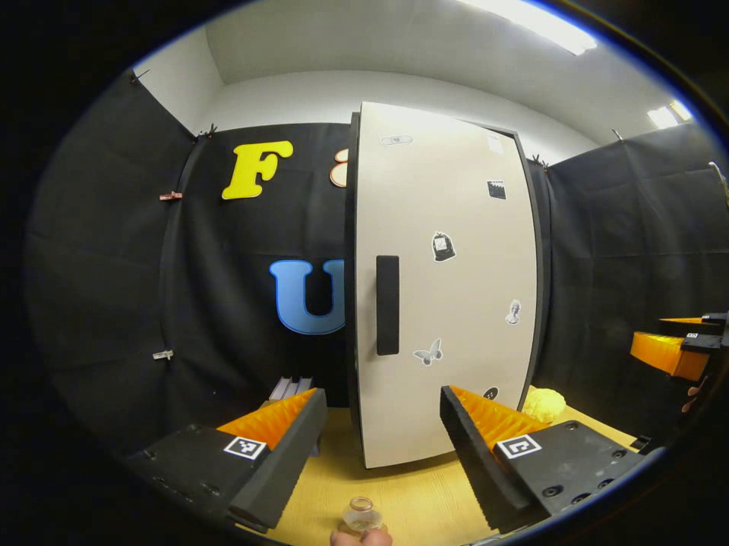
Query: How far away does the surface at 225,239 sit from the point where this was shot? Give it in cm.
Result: 83.2
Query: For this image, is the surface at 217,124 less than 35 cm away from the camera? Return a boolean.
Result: false
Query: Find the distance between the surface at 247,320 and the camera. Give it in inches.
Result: 32.3
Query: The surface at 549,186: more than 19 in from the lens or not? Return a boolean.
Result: true
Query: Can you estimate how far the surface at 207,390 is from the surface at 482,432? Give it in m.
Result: 1.128
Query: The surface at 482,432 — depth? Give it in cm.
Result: 7.8
